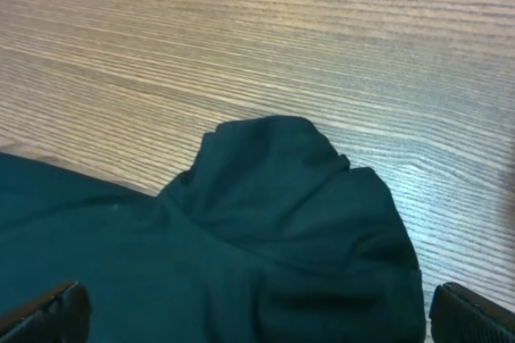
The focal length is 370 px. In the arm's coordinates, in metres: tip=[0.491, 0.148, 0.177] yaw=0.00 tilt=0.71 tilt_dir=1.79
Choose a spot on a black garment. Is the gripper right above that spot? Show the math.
Black garment: pixel (248, 270)
Going straight down, the gripper lands at: (306, 279)
Offset right in the image ≈ -0.044 m
Offset up in the image ≈ 0.006 m
Image right, in the arm's axes = (cos(yaw), sin(yaw)) = (cos(0.00), sin(0.00)) = (1.000, 0.000)
Image up, in the arm's axes = (-sin(yaw), cos(yaw)) = (0.000, 1.000)
Move = offset right × image right + offset up × image up = -0.044 × (1.000, 0.000) + 0.006 × (0.000, 1.000) = (-0.044, 0.006) m
Target = tip + move = (0.491, 0.148) + (-0.044, 0.006) = (0.447, 0.154) m
Distance to move = √((-0.044)² + 0.006²) = 0.044 m
Lined up (within 0.02 m)? 0.044 ≥ 0.02, so no
